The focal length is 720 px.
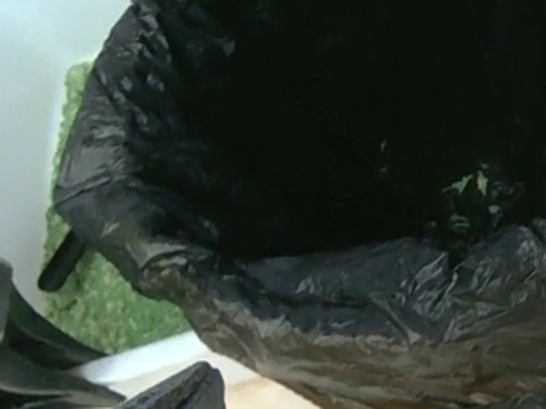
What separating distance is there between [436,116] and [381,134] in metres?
0.038

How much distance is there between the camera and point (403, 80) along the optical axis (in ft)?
1.447

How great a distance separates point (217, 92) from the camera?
365 millimetres

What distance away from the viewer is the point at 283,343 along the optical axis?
0.777ft

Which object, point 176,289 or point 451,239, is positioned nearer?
point 176,289

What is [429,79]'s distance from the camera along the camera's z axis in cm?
43.3

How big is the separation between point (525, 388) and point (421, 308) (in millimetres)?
51

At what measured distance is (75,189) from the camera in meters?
0.310

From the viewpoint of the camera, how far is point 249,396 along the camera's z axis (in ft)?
1.824

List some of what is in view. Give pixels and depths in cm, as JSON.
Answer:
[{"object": "bin", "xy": [436, 122], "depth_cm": 47.1}]

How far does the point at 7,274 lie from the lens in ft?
1.142

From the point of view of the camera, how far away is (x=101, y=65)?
1.099 ft

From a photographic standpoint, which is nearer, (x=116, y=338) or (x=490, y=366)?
(x=490, y=366)

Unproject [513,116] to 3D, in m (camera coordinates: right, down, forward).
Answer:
(0.140, -0.053, 0.410)

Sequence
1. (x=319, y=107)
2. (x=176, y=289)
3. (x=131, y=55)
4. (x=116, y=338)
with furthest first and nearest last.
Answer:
(x=116, y=338), (x=319, y=107), (x=131, y=55), (x=176, y=289)

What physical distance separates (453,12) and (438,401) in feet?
0.725

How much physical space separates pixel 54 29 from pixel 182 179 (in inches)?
18.48

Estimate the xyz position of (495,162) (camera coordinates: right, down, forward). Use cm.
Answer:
(15.2, -3.0, 48.4)
